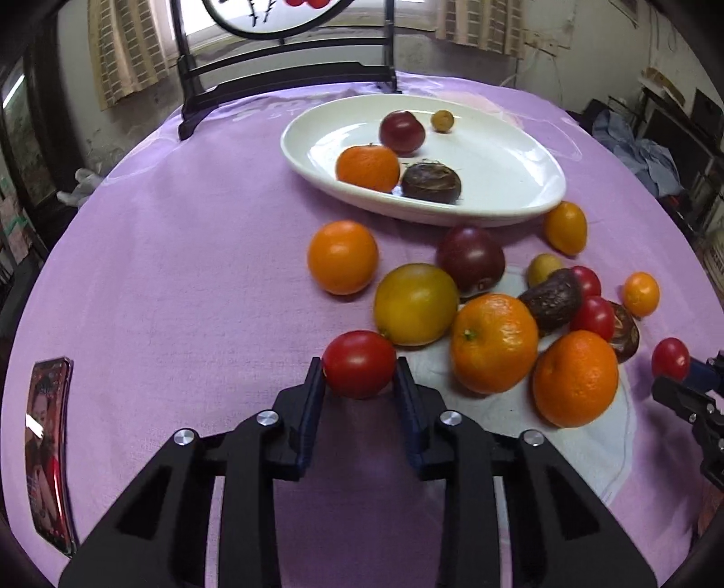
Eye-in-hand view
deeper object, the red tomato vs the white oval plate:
The white oval plate.
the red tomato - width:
3 cm.
